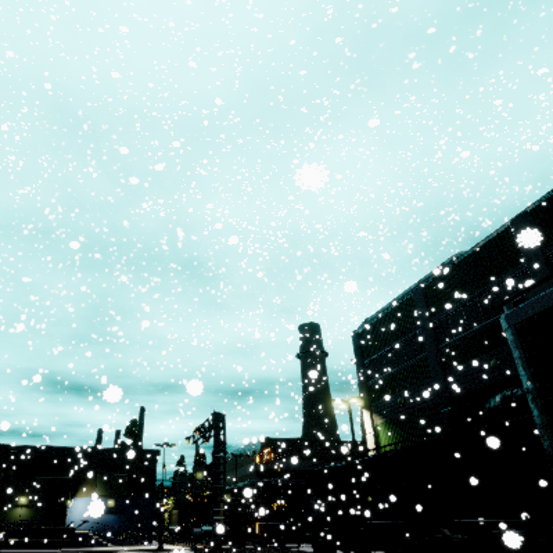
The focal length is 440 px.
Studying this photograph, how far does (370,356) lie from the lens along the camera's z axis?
33.8 meters

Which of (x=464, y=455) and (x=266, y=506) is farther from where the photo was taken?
(x=266, y=506)

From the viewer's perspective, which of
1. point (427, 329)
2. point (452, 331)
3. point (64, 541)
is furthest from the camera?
point (64, 541)

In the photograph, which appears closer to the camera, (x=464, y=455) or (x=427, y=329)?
(x=464, y=455)

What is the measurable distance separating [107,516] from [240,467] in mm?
17564

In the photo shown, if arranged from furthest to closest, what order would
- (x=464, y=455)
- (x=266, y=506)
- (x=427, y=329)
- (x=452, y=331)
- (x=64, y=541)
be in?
(x=266, y=506)
(x=64, y=541)
(x=427, y=329)
(x=452, y=331)
(x=464, y=455)

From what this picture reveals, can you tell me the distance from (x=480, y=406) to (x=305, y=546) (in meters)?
31.3

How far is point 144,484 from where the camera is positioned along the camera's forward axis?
56.2m

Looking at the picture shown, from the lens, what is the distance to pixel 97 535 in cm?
4893

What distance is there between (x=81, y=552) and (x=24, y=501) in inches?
399

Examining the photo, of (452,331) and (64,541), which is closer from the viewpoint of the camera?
(452,331)

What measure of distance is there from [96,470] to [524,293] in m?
61.8

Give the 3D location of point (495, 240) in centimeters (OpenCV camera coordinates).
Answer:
(1125, -186, 2434)

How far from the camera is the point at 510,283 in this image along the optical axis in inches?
254

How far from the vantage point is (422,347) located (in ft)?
94.7

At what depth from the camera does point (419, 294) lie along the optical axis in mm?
29178

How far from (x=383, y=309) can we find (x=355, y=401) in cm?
706

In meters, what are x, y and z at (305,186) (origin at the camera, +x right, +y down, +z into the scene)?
(0.11, -0.36, 1.82)

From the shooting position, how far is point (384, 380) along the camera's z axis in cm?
3185

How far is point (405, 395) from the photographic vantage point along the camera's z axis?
2768cm

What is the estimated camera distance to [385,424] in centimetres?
3110

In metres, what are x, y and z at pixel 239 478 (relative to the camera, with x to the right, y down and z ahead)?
(-5.26, 27.22, 59.80)

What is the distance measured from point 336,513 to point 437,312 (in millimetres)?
12991
